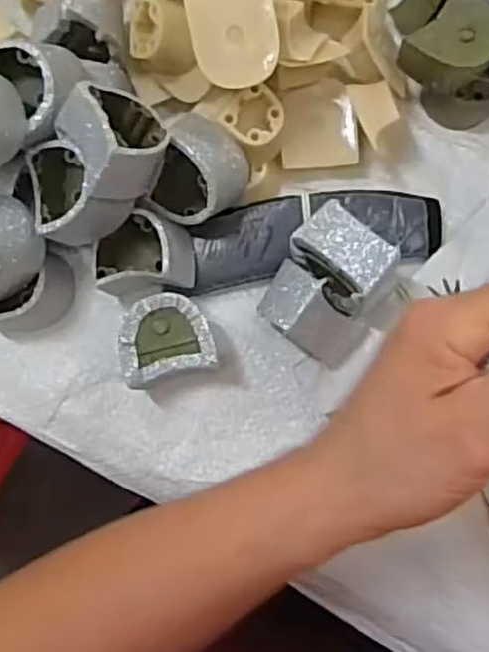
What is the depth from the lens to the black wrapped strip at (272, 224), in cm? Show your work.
Edge pixels: (193, 253), (440, 214)
Real span parallel to the image plane ≈ 13.9 cm
Span in pixels = √((440 - 193)² + (253 - 214)²) = 250 px
Focal length ≈ 690 px
Depth = focal length · real span / span in pixels = 690 · 13.9 / 250 = 38.4 cm
